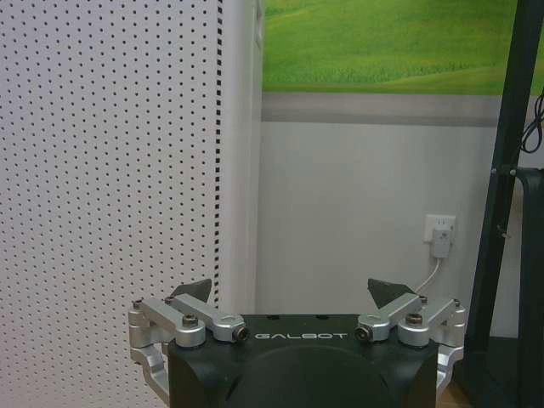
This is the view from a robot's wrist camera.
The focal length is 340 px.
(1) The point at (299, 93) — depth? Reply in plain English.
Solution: From the viewpoint of this photo, the point at (299, 93) is 98.9 cm away.
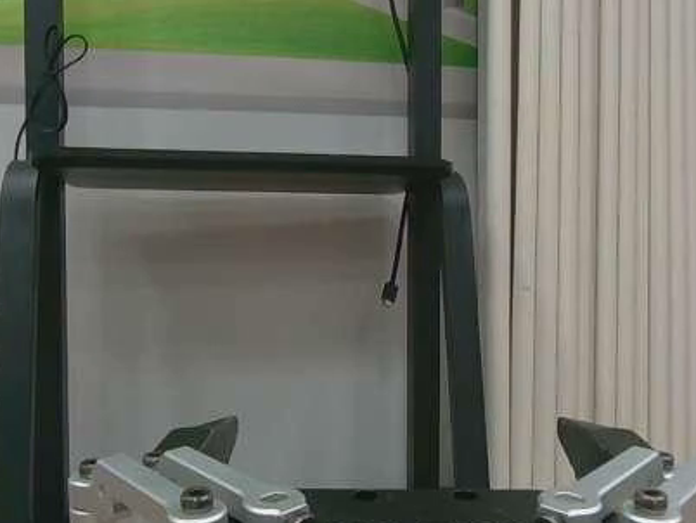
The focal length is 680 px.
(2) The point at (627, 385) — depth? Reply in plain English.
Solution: From the viewpoint of this photo, the point at (627, 385) is 101.9 cm away.
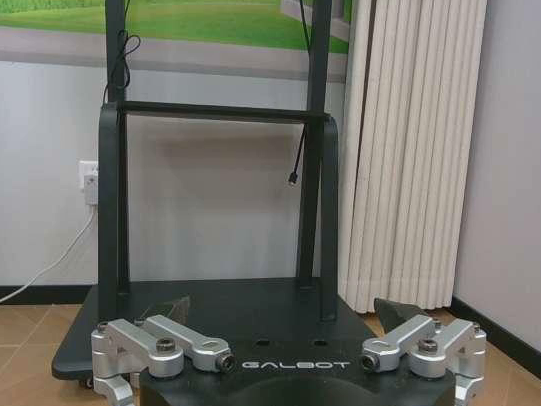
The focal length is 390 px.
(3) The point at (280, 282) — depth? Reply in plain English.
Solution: From the viewpoint of this photo, the point at (280, 282) is 121.9 cm away.
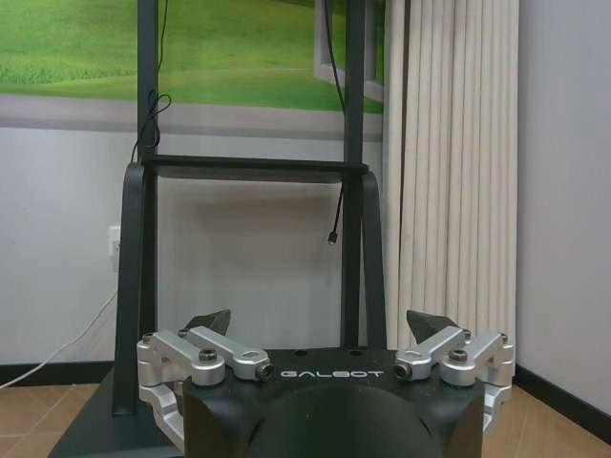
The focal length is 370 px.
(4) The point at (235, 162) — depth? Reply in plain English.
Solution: From the viewpoint of this photo, the point at (235, 162) is 77.6 cm away.
